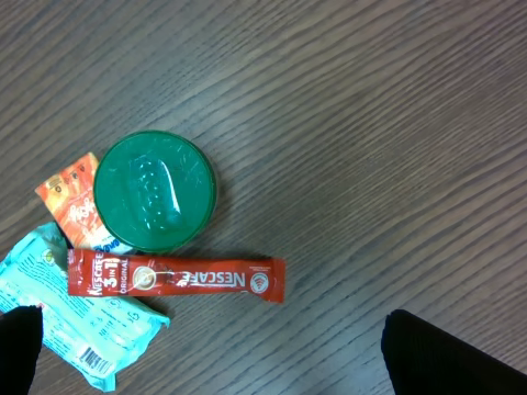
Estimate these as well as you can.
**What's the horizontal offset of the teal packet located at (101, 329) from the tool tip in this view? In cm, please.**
left 8.5 cm

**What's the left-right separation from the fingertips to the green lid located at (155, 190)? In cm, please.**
left 3.2 cm

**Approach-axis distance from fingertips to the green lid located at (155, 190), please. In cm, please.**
10.4 cm

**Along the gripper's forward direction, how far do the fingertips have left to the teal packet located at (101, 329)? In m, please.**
0.126 m

